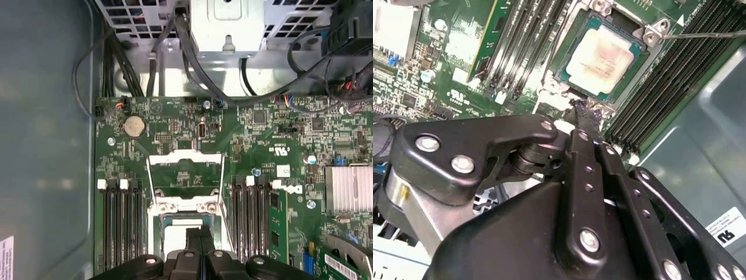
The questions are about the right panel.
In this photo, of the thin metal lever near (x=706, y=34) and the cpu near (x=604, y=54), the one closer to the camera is the thin metal lever.
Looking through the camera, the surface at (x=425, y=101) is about 22.3 centimeters away.
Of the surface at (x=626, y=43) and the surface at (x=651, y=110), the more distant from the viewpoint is the surface at (x=651, y=110).
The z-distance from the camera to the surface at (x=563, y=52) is 19.5 centimeters.
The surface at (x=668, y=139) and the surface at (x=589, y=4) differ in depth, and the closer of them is the surface at (x=589, y=4).
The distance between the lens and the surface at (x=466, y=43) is 19.5 centimeters.
